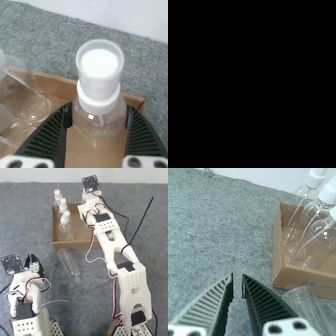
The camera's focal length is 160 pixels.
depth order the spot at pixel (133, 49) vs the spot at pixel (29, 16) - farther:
The spot at pixel (29, 16)
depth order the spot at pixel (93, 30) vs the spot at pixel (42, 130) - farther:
The spot at pixel (93, 30)
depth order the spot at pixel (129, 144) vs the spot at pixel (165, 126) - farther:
The spot at pixel (165, 126)
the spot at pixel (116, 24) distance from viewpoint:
12.2 inches
